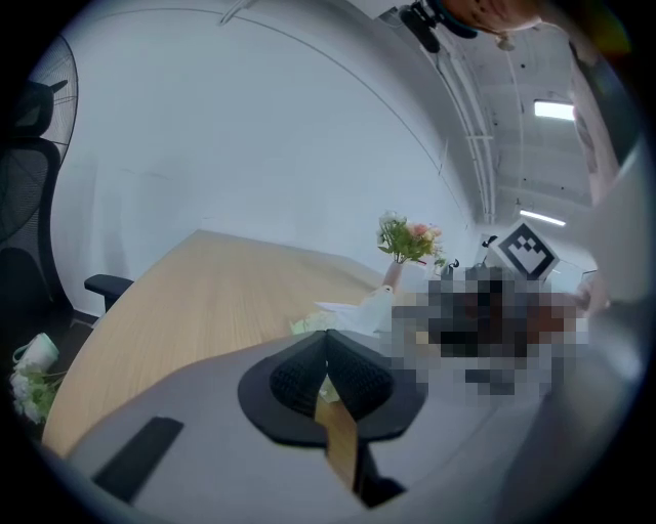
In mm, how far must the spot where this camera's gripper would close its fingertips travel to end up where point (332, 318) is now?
67

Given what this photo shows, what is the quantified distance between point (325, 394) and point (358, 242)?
1130mm

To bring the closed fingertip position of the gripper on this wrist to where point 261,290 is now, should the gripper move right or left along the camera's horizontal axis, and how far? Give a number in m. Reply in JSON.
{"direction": "left", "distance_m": 0.147}

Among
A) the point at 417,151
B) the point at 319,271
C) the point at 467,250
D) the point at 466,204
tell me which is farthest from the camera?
the point at 467,250

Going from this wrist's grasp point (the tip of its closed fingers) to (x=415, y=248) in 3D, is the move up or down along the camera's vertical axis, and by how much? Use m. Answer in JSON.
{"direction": "up", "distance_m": 0.089}

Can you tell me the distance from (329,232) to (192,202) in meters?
0.812

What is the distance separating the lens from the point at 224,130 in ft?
1.779

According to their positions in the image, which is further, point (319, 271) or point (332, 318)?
point (319, 271)

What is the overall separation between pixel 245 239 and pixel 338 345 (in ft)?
2.545

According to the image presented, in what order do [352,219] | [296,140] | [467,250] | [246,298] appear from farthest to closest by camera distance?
1. [467,250]
2. [352,219]
3. [296,140]
4. [246,298]

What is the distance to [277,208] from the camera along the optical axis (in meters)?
0.811

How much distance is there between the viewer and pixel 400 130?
109.6 centimetres

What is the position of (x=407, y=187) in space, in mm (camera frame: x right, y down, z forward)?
(789, -704, 1350)

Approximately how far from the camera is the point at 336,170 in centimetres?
92.3

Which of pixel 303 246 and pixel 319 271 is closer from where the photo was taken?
pixel 319 271

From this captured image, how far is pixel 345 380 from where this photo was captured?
80mm

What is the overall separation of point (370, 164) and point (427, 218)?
47.12 inches

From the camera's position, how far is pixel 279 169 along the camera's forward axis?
74.9cm

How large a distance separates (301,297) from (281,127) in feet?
2.923

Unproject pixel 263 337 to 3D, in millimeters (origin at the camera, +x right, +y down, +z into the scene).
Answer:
(-86, 106, 187)

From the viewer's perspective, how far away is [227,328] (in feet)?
0.579

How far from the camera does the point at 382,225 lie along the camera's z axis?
0.535 meters

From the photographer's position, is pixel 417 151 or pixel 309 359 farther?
pixel 417 151

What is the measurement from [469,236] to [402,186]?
151.11 inches

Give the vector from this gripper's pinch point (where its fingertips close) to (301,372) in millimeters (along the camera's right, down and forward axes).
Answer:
(-22, 11, -34)

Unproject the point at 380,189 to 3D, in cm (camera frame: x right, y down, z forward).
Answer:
(43.7, -56.7, 116.8)

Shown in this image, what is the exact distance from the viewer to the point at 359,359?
0.073m
